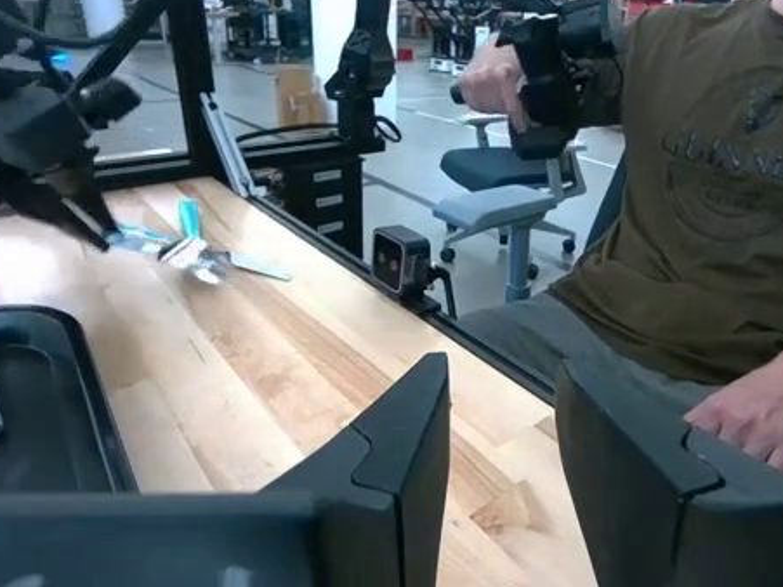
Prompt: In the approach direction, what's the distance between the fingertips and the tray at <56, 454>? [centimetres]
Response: about 15.5 centimetres

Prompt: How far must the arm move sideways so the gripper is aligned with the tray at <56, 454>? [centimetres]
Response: 22.7 centimetres to the left

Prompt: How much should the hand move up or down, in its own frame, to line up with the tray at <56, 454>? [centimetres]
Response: 13.7 centimetres down

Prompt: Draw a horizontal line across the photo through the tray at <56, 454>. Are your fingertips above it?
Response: yes

